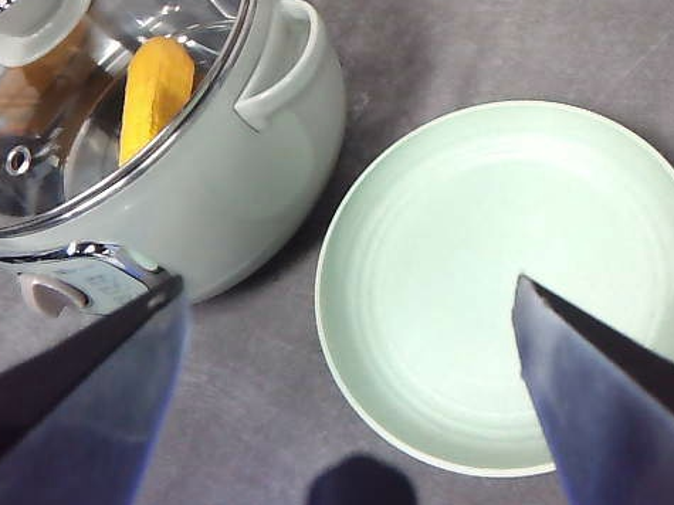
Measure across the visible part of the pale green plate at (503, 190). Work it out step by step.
True size ~ 19.8 cm
Edges: (349, 402), (664, 159)
Size in the image = sqrt((664 - 349)**2 + (402 - 159)**2) = 398 px
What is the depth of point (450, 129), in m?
0.385
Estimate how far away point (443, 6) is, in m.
0.472
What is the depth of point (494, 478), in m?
0.303
